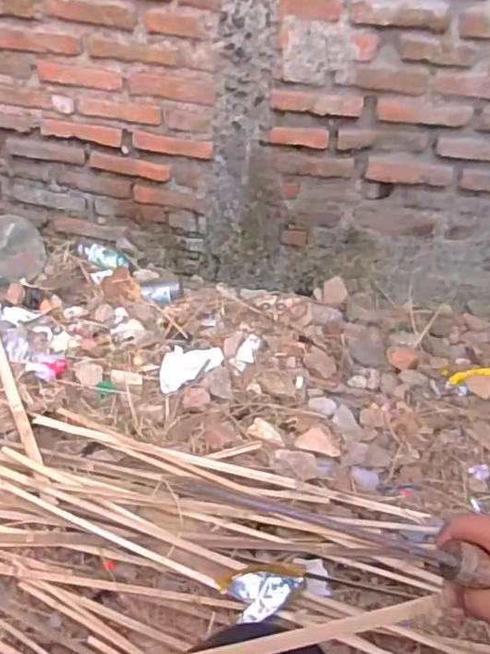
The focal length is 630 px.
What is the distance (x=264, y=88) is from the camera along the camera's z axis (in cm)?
152.7

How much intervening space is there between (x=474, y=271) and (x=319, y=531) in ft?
3.068

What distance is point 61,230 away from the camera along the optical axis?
1.743 metres

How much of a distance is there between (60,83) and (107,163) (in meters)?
0.207

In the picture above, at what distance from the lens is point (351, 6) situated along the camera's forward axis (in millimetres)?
1450

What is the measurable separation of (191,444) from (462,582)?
0.883 meters

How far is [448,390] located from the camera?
4.967ft

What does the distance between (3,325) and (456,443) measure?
1048 millimetres

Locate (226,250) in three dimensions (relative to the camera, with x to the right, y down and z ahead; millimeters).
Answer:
(-51, -196, 1717)

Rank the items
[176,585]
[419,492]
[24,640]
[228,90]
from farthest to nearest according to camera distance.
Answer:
[228,90]
[419,492]
[176,585]
[24,640]

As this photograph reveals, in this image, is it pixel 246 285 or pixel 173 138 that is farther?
pixel 246 285

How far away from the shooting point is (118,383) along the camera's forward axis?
1.336m

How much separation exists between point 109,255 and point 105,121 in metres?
0.329

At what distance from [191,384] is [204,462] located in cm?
24.2

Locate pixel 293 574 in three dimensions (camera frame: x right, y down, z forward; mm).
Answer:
(81, 411, 1017)

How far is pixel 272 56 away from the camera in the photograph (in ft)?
4.901

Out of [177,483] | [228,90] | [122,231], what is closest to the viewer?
[177,483]

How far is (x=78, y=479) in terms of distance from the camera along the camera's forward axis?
110.5 centimetres

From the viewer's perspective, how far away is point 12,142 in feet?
5.483

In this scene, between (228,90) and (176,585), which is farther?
(228,90)

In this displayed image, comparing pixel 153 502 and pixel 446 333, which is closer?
pixel 153 502

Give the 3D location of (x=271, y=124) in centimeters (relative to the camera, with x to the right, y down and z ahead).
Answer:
(5.8, -46.6, 156.7)

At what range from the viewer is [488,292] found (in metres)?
1.762
